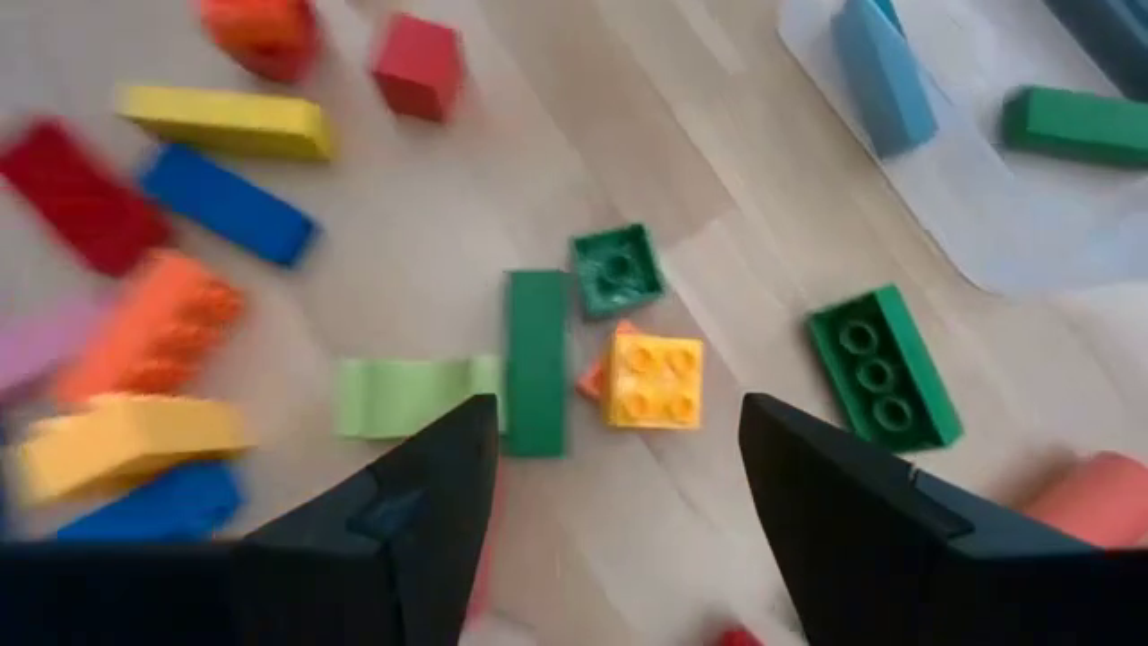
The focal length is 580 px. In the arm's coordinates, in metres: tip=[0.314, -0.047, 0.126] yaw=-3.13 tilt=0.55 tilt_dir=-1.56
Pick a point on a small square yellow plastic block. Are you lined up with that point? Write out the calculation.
Small square yellow plastic block: pixel (652, 401)
Spot straight below the gripper: (601, 432)
Error right in the image ≈ 0.016 m
Error up in the image ≈ 0.010 m
Image right, in the arm's axes = (cos(yaw), sin(yaw)) = (cos(-3.13), sin(-3.13)) = (-1.000, -0.012)
Image up, in the arm's axes = (-sin(yaw), cos(yaw)) = (0.012, -1.000)
Move = error right × image right + error up × image up = 0.016 × (-1.000, -0.012) + 0.010 × (0.012, -1.000) = (-0.016, -0.010) m
New position = tip + move = (0.314, -0.047) + (-0.016, -0.010) = (0.298, -0.057) m
Length of the move = √((-0.016)² + (-0.010)²) = 0.019 m
Lined up (within 0.02 m)? 0.019 < 0.02, so yes
